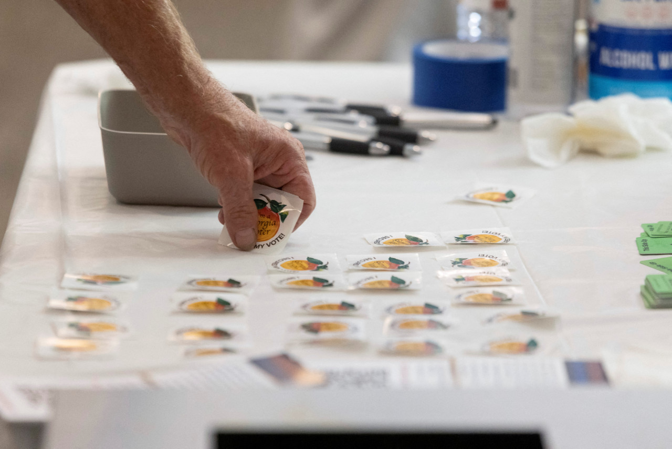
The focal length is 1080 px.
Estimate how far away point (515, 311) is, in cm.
68.7
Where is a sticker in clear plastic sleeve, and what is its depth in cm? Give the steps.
Location: (271, 220)
Endpoints: (234, 247), (292, 194)
Apparent size = sqrt((292 - 234)^2 + (247 - 194)^2) = 79 px
Real size: about 5.6 cm
Distance = focal length * real size / apparent size = 1080 * 5.6 / 79 = 76.6 cm
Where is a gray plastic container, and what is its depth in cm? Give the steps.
Location: (148, 156)
Endpoints: (98, 95), (203, 206)
Apparent size = sqrt((203 - 98)^2 + (206 - 95)^2) = 153 px
Real size: about 11.7 cm
Distance = focal length * real size / apparent size = 1080 * 11.7 / 153 = 82.6 cm
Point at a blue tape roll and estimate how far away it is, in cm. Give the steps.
Location: (460, 75)
Endpoints: (413, 71), (505, 79)
Apparent size = sqrt((505 - 413)^2 + (79 - 71)^2) = 92 px
Real size: about 9.5 cm
Distance = focal length * real size / apparent size = 1080 * 9.5 / 92 = 111.5 cm
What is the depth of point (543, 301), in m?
0.70
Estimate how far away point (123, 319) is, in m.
0.68
